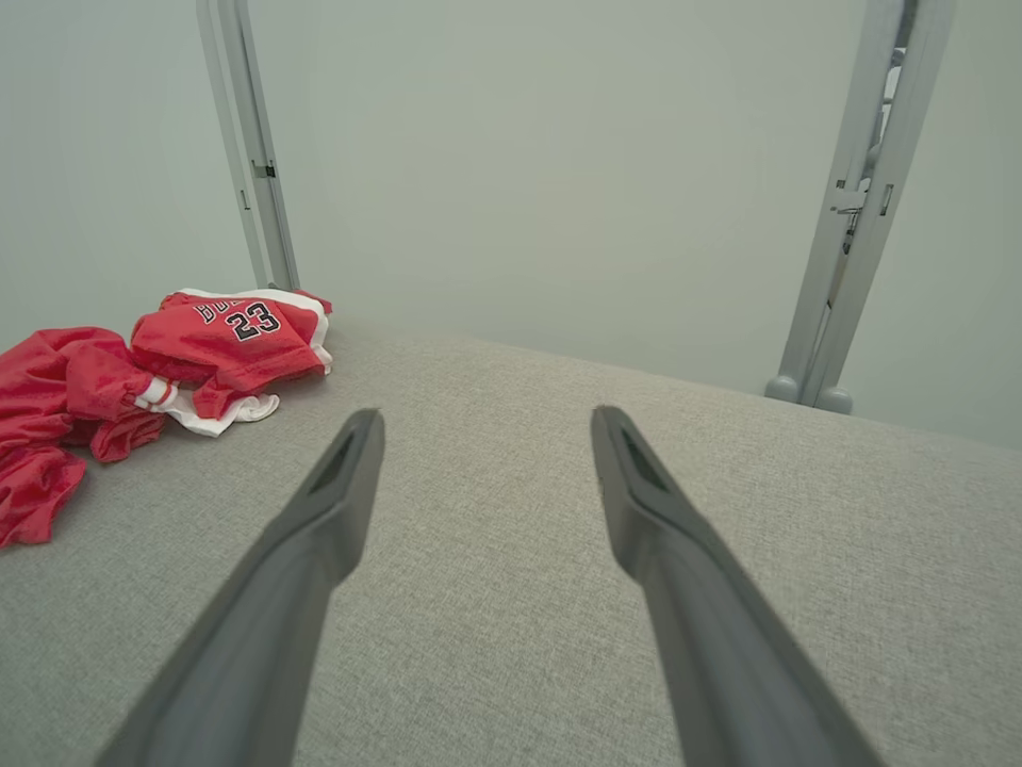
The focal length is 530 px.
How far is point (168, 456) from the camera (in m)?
0.382
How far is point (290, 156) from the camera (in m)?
1.032
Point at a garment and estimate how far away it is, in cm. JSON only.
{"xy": [225, 342], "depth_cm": 40.2}
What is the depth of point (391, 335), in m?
0.575
